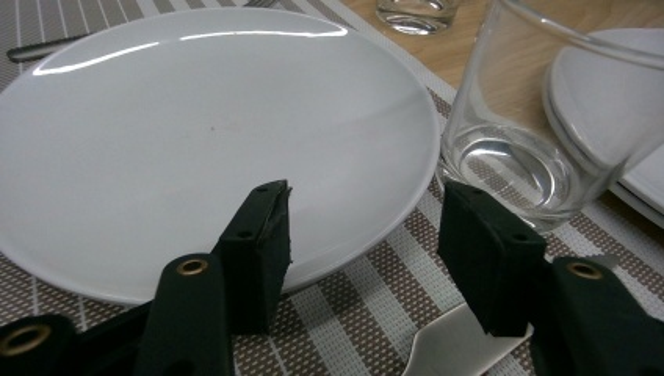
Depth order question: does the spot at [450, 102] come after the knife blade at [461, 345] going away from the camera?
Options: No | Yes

Yes

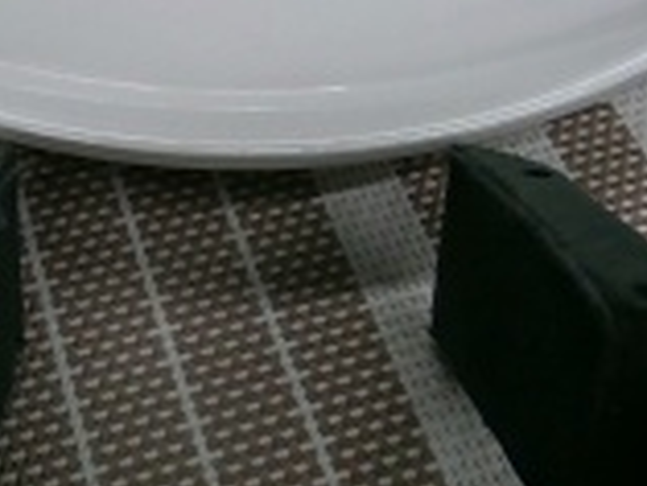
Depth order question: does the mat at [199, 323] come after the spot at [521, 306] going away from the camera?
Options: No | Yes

Yes

